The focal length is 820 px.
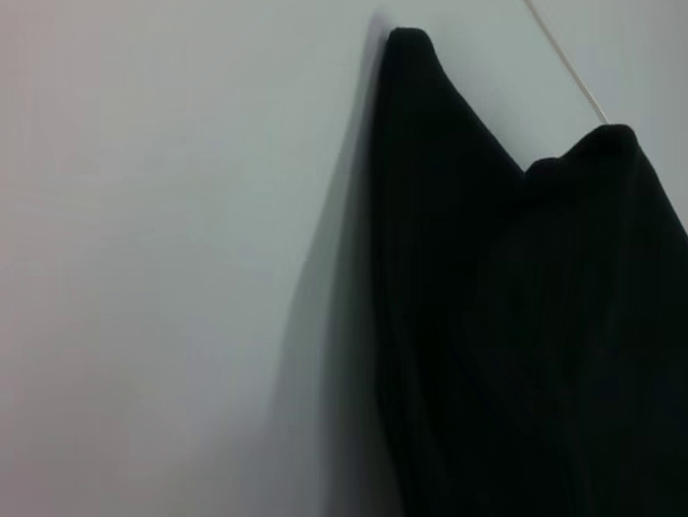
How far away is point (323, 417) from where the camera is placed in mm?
195

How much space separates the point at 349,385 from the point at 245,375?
34mm

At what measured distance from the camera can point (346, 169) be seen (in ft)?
0.74

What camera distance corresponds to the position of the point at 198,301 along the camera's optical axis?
0.574 feet

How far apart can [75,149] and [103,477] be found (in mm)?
62

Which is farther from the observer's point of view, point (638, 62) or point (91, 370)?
point (638, 62)

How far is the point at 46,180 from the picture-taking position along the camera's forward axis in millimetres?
155

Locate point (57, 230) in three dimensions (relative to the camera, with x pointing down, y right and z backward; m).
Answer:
(-0.005, -0.053, -0.154)

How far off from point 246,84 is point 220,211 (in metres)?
0.04

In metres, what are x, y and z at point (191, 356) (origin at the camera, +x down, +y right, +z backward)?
(0.020, -0.031, -0.170)

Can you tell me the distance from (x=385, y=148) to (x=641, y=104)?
23.3 cm

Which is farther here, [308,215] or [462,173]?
[462,173]

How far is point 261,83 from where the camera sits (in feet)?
0.68

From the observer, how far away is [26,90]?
156 millimetres

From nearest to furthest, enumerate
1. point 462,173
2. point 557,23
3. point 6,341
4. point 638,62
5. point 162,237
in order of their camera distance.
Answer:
1. point 6,341
2. point 162,237
3. point 462,173
4. point 557,23
5. point 638,62

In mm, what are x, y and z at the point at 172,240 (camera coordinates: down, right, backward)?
(-4, -36, -173)

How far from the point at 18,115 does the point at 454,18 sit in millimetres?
179

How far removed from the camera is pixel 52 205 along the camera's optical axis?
15.4cm

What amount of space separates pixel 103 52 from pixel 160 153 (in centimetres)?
2.3

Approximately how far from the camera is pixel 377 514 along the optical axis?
20.0 cm

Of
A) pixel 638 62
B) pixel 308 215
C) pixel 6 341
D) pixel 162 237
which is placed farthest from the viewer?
pixel 638 62

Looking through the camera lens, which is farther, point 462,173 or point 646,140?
point 646,140

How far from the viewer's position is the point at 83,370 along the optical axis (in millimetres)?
151
